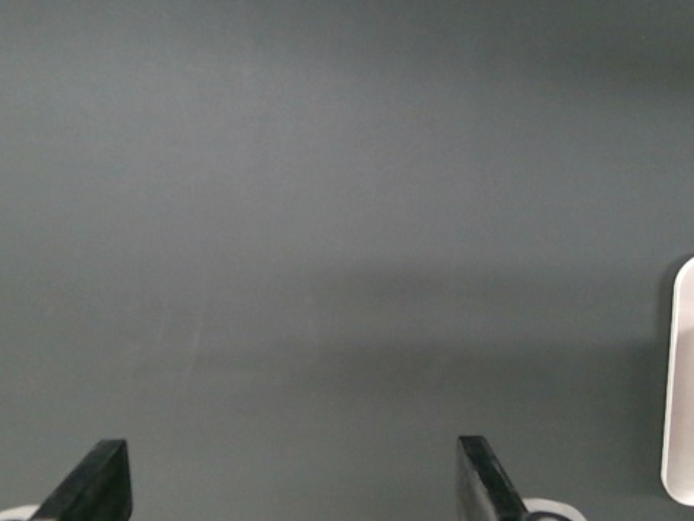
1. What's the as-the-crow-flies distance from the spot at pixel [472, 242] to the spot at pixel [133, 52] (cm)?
36.2 centimeters
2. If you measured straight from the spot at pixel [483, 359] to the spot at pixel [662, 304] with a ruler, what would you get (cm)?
18.4 centimeters
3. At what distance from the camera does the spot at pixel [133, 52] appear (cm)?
50.5 centimeters
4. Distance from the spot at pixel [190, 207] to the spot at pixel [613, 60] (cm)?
41.7 centimeters
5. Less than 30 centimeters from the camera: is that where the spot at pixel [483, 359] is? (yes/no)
no
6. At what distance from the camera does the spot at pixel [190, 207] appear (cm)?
53.0 centimeters
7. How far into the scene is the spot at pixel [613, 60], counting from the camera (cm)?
51.9 centimeters
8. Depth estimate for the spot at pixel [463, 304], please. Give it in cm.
55.3 centimeters
